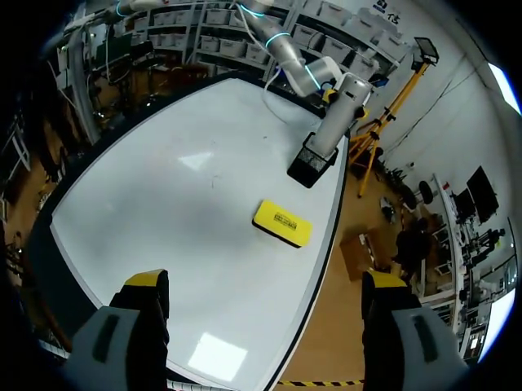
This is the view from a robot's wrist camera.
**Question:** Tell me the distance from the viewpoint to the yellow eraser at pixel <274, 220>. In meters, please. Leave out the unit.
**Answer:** 0.313

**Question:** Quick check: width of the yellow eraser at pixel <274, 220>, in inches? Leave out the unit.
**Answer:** 2.1

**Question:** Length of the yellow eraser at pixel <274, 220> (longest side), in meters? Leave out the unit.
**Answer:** 0.110

